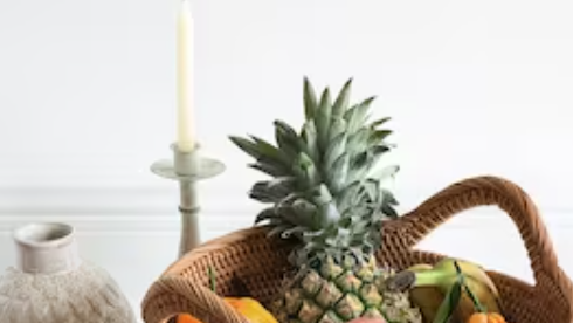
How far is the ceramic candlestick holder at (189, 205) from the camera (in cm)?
121.0
